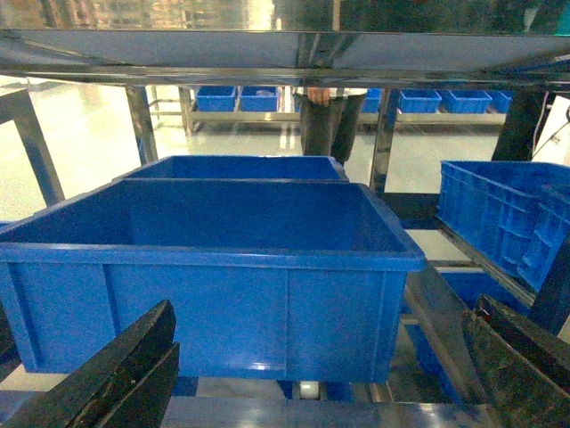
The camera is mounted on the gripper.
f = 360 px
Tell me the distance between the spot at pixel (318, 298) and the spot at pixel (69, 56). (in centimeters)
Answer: 35.1 centimeters or so.
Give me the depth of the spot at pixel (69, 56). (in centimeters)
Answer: It's about 36.0 centimeters away.
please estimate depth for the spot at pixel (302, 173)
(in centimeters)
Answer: 98.9 centimeters.
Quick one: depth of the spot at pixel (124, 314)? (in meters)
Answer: Approximately 0.393 meters.
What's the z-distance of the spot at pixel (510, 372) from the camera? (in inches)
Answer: Close to 3.3 inches.
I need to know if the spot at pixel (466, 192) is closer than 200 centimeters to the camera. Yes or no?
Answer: Yes.
